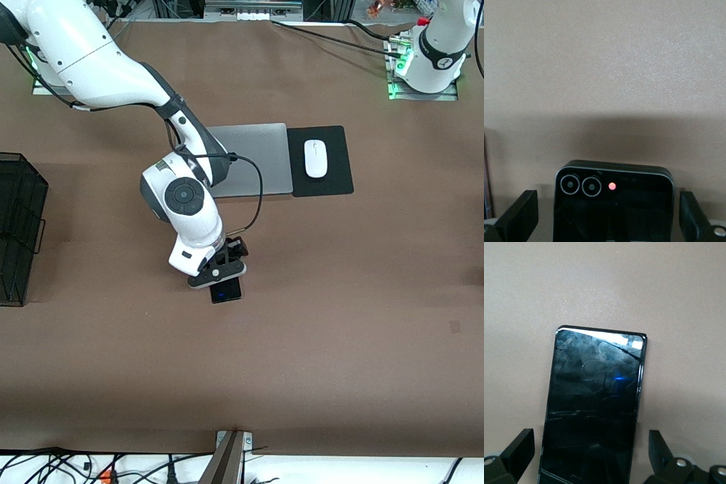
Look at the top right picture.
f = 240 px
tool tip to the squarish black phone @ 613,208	2.3 cm
